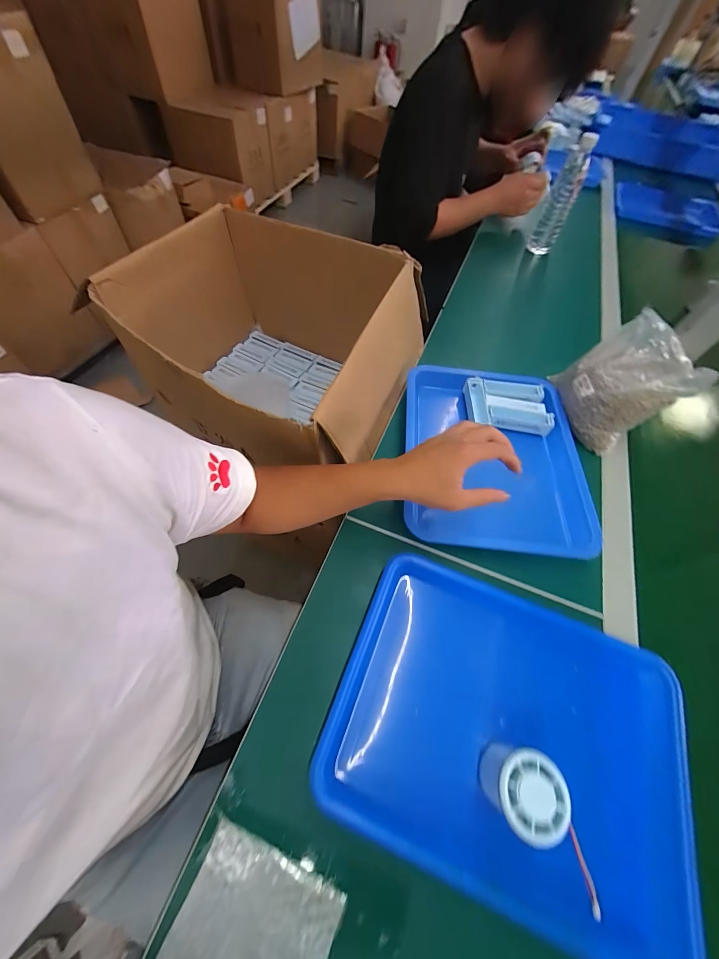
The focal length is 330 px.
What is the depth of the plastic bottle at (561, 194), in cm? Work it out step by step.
Edge pixels: (591, 132), (534, 255)
Real size ≈ 33.6 cm
Size in the image = √((591 - 534)² + (255 - 132)²) = 136 px
Distance = focal length · real size / size in the image = 330 · 33.6 / 136 = 81.5 cm
